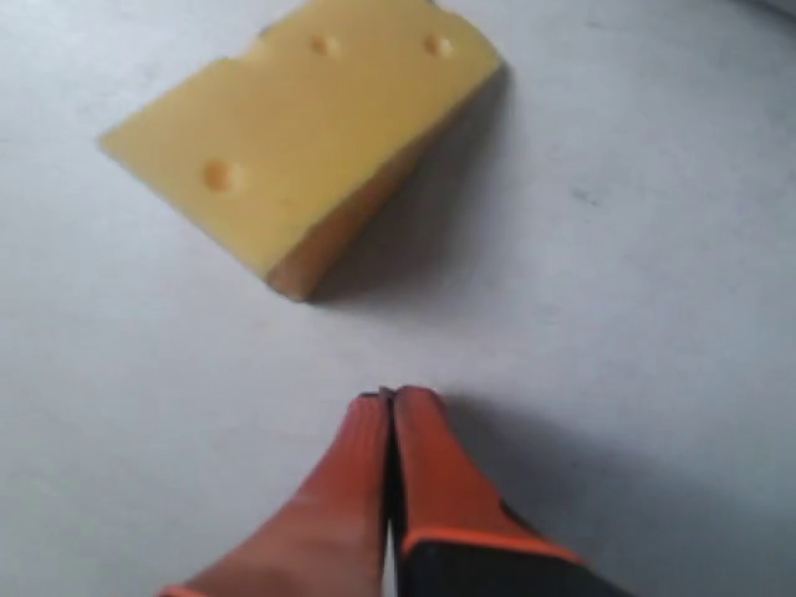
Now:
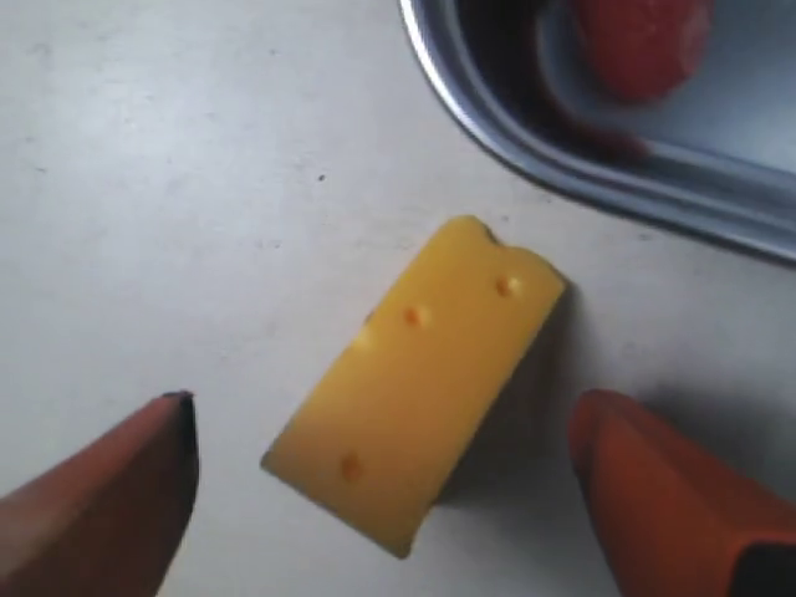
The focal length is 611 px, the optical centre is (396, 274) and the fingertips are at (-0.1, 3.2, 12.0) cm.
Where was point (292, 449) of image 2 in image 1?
[141, 138]
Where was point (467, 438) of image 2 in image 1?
[365, 176]
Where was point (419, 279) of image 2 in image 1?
[334, 7]
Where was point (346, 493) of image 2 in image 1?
[206, 199]
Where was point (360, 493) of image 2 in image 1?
[224, 202]
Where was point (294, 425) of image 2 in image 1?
[145, 114]
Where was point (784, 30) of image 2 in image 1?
out of view
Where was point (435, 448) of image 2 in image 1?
[327, 178]
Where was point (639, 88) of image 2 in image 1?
out of view
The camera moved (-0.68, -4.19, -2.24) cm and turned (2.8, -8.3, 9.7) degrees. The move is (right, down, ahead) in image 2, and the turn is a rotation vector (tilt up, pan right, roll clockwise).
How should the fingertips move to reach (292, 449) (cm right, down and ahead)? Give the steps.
In image 1: (141, 138)
Lens distortion: small
With the camera's turn undone = (141, 138) rotated by (-2.8, 8.3, -9.7) degrees = (225, 210)
Shift in y = 210 - 449 = -239 px
Pixels from centre = 210 - 274 = -64 px
Depth = (focal length * move down - pixels from centre * move ahead) / shift = (611 * (-4.19) - (-64) * (-2.24)) / (-239) = (-2560.09 - 143.36) / (-239) = -2703.45 / (-239) = 11.3 cm
Right of the camera = (x - centre x) * depth / focal length = (292 - 396) * 11.3 / 611 = -1.9 cm
Down from the camera = (y - centre y) * depth / focal length = (449 - 274) * 11.3 / 611 = 3.2 cm
From the fingertips = (right, down, depth) - fingertips = (-1.9, 3.2, 11.3) - (-0.1, 3.2, 12.0) = (-1.8, 0.0, -0.7) cm
Is that point where the fingertips would close? yes
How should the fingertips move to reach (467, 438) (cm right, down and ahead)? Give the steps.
In image 1: (365, 176)
Lens distortion: small
With the camera's turn undone = (365, 176) rotated by (-2.8, 8.3, -9.7) degrees = (440, 205)
Shift in y = 205 - 438 = -233 px
Pixels from centre = 205 - 274 = -69 px
Depth = (focal length * move down - pixels from centre * move ahead) / shift = (611 * (-4.19) - (-69) * (-2.24)) / (-233) = (-2560.09 - 154.56) / (-233) = -2714.65 / (-233) = 11.7 cm
Right of the camera = (x - centre x) * depth / focal length = (467 - 396) * 11.7 / 611 = 1.4 cm
Down from the camera = (y - centre y) * depth / focal length = (438 - 274) * 11.7 / 611 = 3.1 cm
From the fingertips = (right, down, depth) - fingertips = (1.4, 3.1, 11.7) - (-0.1, 3.2, 12.0) = (1.5, -0.1, -0.3) cm
Is that point where the fingertips would close? yes
